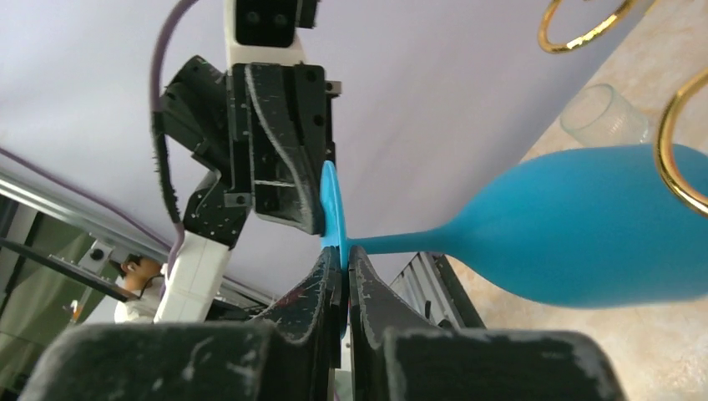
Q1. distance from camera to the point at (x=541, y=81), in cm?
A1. 67.3 cm.

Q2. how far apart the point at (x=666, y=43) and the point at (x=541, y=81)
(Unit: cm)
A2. 18.4 cm.

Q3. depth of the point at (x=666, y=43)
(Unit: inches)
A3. 20.5 in.

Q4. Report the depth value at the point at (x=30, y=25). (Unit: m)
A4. 0.569 m.

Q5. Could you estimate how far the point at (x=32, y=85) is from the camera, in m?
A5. 0.604 m.

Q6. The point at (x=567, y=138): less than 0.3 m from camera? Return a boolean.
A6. False

